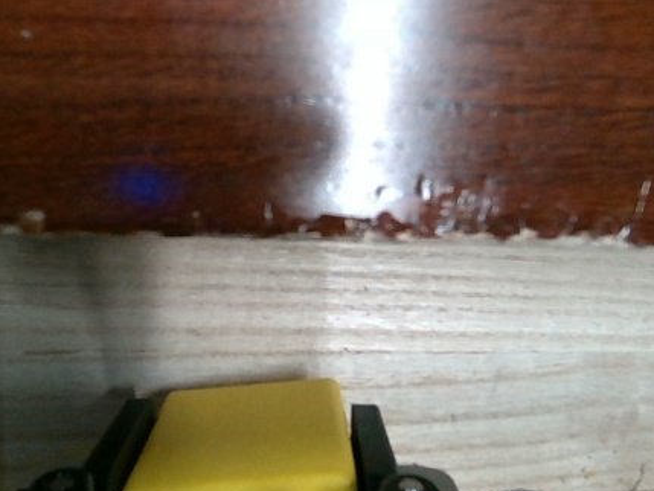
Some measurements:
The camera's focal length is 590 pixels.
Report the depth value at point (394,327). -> About 18.8 centimeters from the camera.
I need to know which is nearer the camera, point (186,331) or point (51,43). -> It looks like point (51,43) is nearer.
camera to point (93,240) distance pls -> Somewhere near 16.2 centimeters.
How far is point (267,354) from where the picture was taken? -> It's about 18.0 centimeters away.
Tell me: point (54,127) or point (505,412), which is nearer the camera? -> Should be point (54,127).
